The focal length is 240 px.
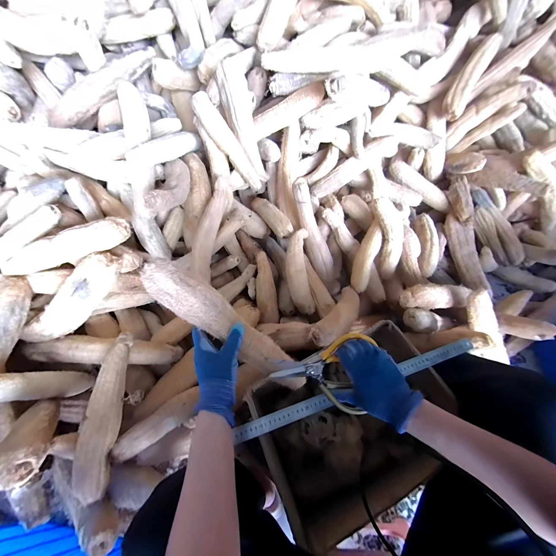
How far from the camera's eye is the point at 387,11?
94.7 centimetres

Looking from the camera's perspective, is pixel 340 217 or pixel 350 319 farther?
pixel 340 217

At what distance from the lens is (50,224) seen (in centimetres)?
71.4

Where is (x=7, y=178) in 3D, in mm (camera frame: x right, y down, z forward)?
(-1118, -412, 997)

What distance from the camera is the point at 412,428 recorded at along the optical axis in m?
0.339

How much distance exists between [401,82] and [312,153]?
0.398 meters

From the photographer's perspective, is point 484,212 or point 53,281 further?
point 484,212

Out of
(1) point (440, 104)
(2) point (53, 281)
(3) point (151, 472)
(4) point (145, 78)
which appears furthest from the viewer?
(1) point (440, 104)

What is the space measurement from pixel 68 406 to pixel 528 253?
175.1cm

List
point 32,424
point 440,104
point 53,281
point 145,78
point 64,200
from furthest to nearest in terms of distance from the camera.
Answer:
point 440,104
point 145,78
point 64,200
point 53,281
point 32,424

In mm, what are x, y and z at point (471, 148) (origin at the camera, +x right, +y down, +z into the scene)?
(937, -628, 1165)

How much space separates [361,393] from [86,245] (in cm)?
74.6

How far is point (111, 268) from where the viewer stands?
0.638 m

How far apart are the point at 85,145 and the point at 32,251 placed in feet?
1.124

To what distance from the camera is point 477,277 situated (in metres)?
0.914

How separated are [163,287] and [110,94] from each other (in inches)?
36.45

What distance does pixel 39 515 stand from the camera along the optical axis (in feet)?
1.787

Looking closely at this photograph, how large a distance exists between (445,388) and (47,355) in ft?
3.444

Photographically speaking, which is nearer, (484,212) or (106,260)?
(106,260)

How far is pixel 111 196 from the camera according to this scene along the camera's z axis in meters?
0.801

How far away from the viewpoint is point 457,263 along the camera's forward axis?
978 millimetres

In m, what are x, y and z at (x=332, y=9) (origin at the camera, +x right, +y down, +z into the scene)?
(0.217, -1.065, 0.954)

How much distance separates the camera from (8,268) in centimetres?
69.1
